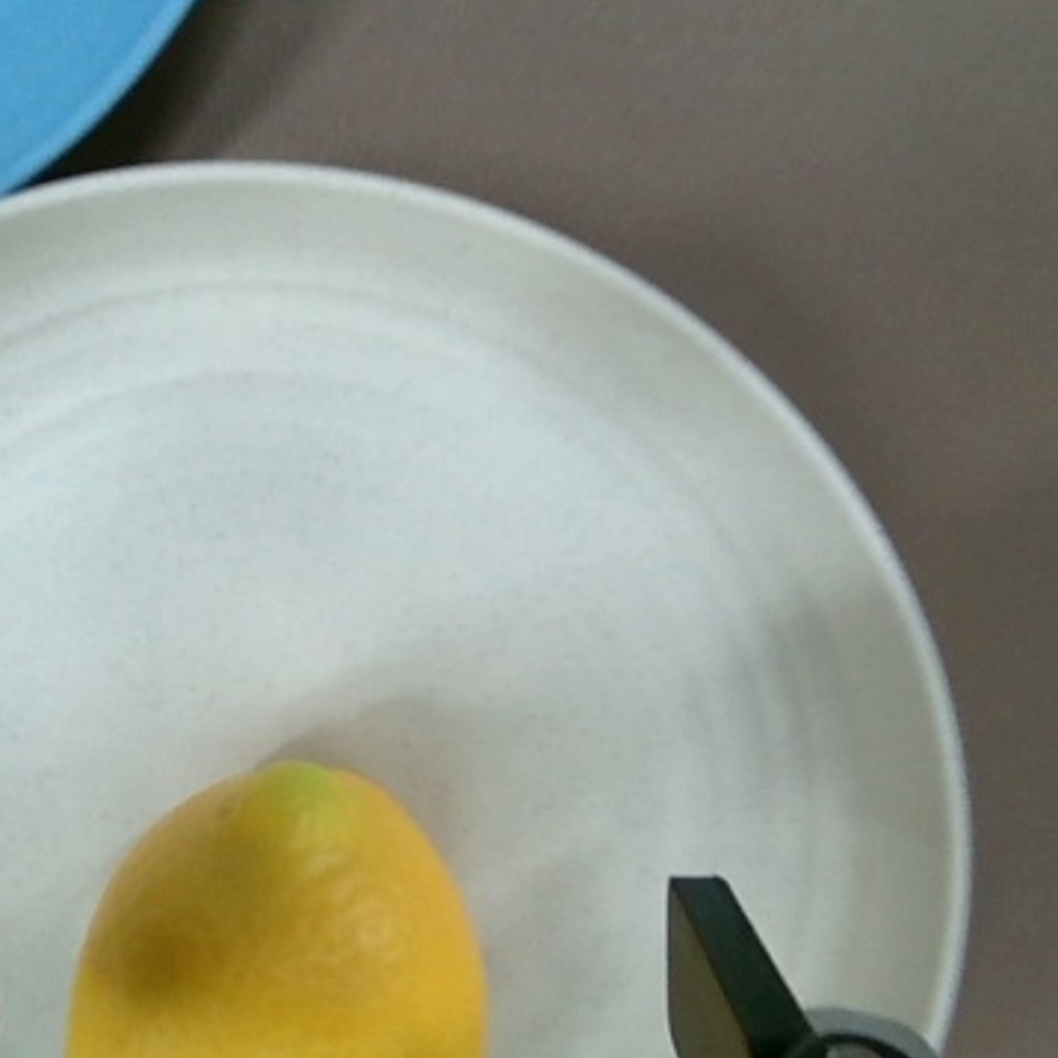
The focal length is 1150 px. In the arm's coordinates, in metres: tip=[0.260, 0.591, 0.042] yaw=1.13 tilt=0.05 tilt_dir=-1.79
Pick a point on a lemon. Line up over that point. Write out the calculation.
Lemon: pixel (282, 1000)
Spot straight below the gripper: (331, 899)
Offset right in the picture ~ -0.005 m
Offset up in the picture ~ -0.008 m
Picture right, in the arm's axes = (cos(yaw), sin(yaw)) = (cos(1.13), sin(1.13)) = (0.427, 0.904)
Picture up, in the arm's axes = (-sin(yaw), cos(yaw)) = (-0.904, 0.427)
Move = offset right * picture right + offset up * picture up = -0.005 * (0.427, 0.904) + (-0.008) * (-0.904, 0.427) = (0.005, -0.008) m
Target = tip + move = (0.260, 0.591) + (0.005, -0.008) = (0.265, 0.583) m
Distance to move = sqrt(0.005**2 + (-0.008)**2) = 0.009 m
Lined up to begin with (within 0.02 m)? 0.009 < 0.02, so yes
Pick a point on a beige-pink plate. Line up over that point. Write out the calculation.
Beige-pink plate: pixel (344, 447)
Spot straight below the gripper: (331, 899)
Offset right in the picture ~ 0.001 m
Offset up in the picture ~ 0.063 m
Picture right, in the arm's axes = (cos(yaw), sin(yaw)) = (cos(1.13), sin(1.13)) = (0.427, 0.904)
Picture up, in the arm's axes = (-sin(yaw), cos(yaw)) = (-0.904, 0.427)
Move = offset right * picture right + offset up * picture up = 0.001 * (0.427, 0.904) + 0.063 * (-0.904, 0.427) = (-0.057, 0.028) m
Target = tip + move = (0.260, 0.591) + (-0.057, 0.028) = (0.203, 0.619) m
Distance to move = sqrt((-0.057)**2 + 0.028**2) = 0.064 m
Lined up to begin with (within 0.02 m)? 0.064 >= 0.02, so no
